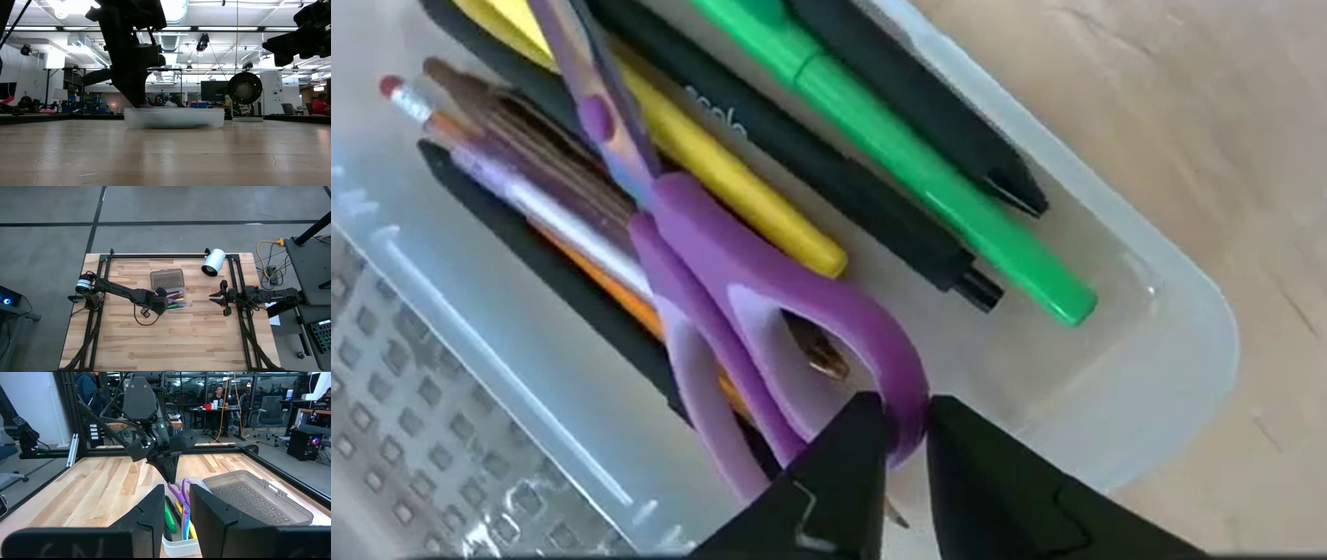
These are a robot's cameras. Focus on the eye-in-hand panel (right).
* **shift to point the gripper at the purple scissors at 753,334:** left: 0.03 meters, up: 0.01 meters
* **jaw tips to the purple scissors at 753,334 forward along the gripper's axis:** 0.02 meters
